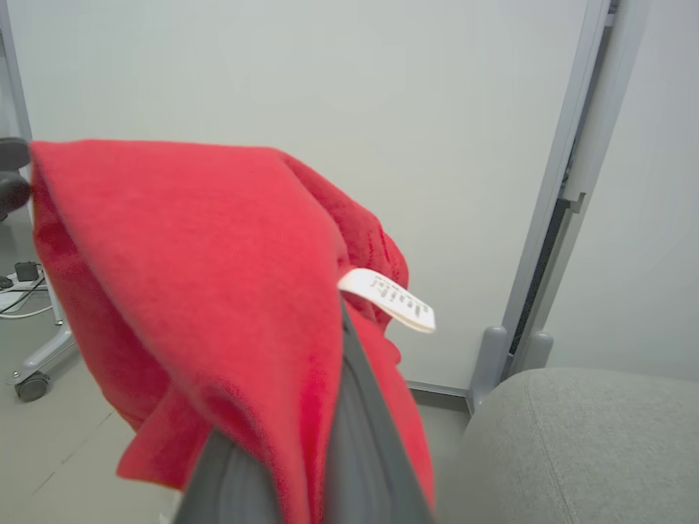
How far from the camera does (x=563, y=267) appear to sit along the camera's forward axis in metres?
0.641

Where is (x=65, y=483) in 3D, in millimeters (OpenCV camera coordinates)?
(-485, 382, 540)

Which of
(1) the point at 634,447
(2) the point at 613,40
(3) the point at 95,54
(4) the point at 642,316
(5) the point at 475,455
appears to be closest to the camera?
(1) the point at 634,447

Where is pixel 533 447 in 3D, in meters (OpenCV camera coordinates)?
(0.171, 0.174, 0.348)

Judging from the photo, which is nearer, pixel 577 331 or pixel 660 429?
pixel 660 429

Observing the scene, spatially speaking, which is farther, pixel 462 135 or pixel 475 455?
pixel 462 135

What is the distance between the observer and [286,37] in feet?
1.758

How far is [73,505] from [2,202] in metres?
0.668

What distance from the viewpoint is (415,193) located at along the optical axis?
24.18 inches

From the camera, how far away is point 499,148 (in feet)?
1.888

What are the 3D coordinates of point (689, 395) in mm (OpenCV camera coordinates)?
(353, 139, 393)

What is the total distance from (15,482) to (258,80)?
80.1cm

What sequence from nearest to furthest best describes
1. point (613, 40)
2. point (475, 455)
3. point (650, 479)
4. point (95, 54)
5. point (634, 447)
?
1. point (650, 479)
2. point (634, 447)
3. point (475, 455)
4. point (613, 40)
5. point (95, 54)

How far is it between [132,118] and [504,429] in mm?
745

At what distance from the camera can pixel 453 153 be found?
1.918 ft

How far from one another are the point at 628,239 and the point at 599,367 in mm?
256

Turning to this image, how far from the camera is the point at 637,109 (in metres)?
0.535

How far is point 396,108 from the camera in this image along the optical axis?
0.565 meters

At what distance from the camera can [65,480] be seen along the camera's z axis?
54.6 cm

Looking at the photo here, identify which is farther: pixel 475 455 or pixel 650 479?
pixel 475 455

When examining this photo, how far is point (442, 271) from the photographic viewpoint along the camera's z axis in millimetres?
666

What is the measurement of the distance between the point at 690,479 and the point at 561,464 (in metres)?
0.090

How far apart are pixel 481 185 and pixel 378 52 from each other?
0.263 m
